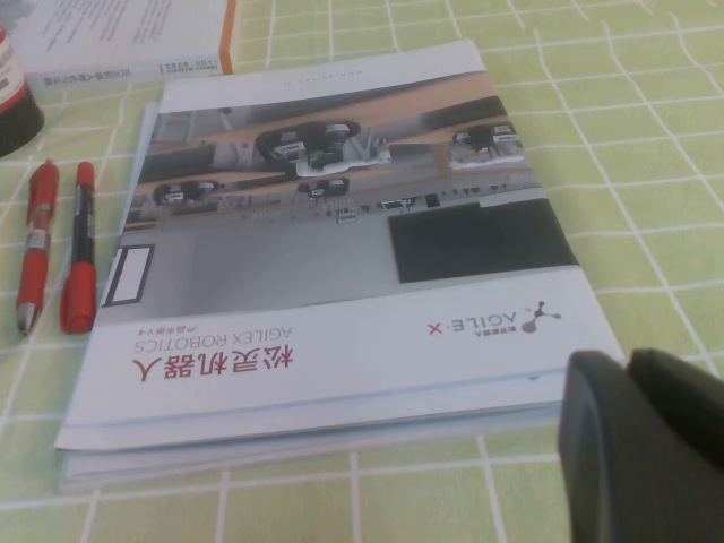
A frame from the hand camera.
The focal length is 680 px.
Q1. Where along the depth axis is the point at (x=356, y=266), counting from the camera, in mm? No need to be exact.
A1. about 318 mm

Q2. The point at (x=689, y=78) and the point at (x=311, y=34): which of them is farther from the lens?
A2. the point at (x=311, y=34)

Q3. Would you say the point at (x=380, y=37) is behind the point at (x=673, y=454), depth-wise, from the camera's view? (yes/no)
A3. yes

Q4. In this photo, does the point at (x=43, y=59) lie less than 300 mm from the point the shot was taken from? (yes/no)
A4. no

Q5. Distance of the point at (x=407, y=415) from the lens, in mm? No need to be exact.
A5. about 259 mm

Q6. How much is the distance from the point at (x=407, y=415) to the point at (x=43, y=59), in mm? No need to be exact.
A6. about 420 mm

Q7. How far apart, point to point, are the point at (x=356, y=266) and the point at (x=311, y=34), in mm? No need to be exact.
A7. about 292 mm

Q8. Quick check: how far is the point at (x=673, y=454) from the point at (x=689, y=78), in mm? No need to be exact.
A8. about 418 mm

